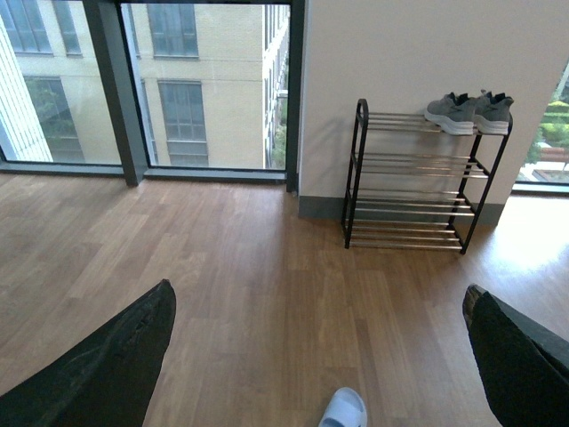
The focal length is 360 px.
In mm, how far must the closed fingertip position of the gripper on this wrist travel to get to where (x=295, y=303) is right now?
1007

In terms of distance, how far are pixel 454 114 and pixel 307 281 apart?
0.705m

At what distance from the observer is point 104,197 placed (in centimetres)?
163.5

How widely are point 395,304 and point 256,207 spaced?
73.2cm

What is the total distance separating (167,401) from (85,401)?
88.0 cm

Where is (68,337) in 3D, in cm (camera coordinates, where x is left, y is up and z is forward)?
(58.8, -32.6, 96.0)

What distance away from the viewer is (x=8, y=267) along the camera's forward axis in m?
1.208

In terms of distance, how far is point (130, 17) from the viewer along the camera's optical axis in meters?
1.583

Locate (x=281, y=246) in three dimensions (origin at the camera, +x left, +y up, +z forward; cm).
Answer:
(1.1, -10.6, 131.6)

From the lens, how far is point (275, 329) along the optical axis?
100.0 centimetres

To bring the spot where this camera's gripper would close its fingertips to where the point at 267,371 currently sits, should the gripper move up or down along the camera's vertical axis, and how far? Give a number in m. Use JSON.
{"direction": "down", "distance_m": 0.365}

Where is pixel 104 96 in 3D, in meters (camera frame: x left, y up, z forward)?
(0.898, 0.607, 1.758)

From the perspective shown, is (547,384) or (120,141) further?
(120,141)

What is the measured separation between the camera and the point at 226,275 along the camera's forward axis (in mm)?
1184

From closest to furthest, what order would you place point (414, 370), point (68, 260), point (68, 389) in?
point (68, 389)
point (414, 370)
point (68, 260)

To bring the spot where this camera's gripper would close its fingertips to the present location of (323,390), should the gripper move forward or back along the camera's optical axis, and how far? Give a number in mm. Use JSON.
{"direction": "forward", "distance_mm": 750}

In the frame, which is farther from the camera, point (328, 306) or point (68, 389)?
point (328, 306)

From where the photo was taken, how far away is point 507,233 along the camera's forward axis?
1391mm

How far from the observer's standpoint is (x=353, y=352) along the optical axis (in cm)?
93.9

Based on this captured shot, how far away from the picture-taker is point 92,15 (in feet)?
4.747

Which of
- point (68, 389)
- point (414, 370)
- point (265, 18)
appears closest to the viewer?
point (68, 389)

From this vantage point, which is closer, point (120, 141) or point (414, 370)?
point (414, 370)

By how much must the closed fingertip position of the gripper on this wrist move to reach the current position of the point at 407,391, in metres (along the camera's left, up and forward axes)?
(-0.288, -0.397, 0.747)

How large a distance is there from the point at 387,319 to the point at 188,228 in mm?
825

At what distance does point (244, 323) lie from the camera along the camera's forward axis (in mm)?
1016

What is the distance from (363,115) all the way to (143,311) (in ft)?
3.608

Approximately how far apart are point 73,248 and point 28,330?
0.388 m
